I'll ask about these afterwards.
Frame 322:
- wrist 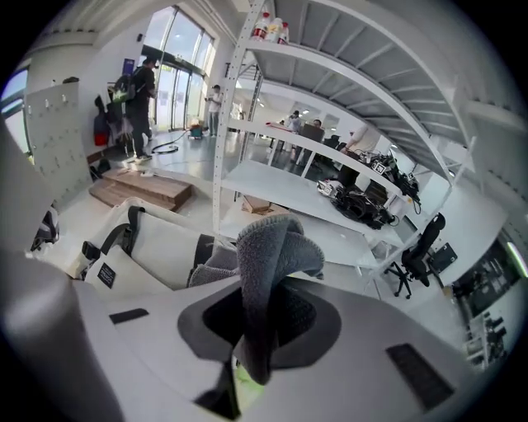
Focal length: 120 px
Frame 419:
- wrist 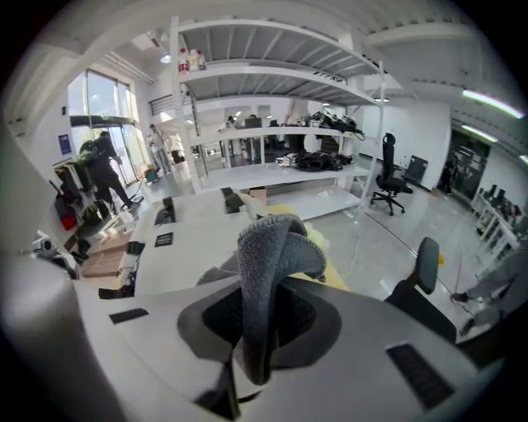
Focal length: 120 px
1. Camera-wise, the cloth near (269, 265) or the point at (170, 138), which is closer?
That's the cloth near (269, 265).
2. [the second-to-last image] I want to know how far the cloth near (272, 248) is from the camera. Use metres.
Looks like 0.08 metres.
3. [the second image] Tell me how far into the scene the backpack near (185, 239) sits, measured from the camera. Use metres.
It's roughly 0.22 metres from the lens.
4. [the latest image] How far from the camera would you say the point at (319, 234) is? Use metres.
It's about 0.27 metres away.
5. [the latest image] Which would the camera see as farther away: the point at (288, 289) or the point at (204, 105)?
The point at (204, 105), it's more distant.
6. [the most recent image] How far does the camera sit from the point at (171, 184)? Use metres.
That's 2.39 metres.
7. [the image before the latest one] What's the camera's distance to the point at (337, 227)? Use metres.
1.60 metres or so.
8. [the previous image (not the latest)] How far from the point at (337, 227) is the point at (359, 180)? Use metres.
It's about 2.28 metres.
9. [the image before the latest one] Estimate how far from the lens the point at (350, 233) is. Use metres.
Estimated at 1.57 metres.
